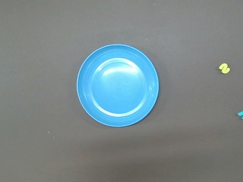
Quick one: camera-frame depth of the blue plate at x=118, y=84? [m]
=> Roughly 0.573 m.
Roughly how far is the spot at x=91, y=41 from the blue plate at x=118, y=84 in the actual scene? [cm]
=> approx 12.6 cm
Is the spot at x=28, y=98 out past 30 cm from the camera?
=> yes
